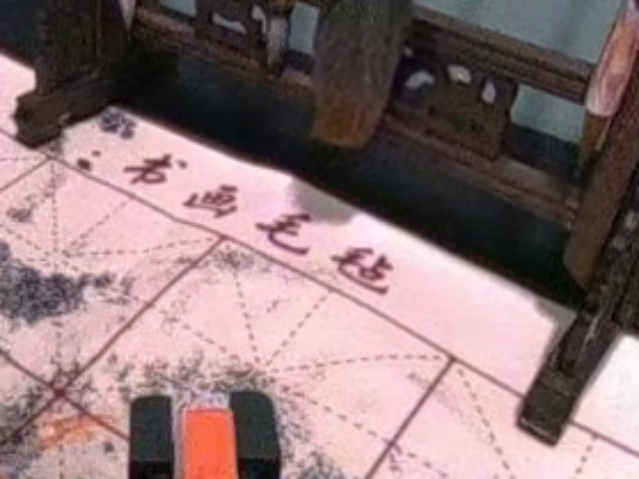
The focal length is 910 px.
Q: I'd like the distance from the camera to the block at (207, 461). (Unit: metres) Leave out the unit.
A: 0.154
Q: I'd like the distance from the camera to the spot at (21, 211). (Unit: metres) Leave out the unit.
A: 0.373
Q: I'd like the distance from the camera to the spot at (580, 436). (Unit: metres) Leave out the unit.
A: 0.319
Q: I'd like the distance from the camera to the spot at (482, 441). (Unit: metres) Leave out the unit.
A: 0.312
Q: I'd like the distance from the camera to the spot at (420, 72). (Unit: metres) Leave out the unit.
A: 0.331
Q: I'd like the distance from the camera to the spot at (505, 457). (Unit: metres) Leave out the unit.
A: 0.309
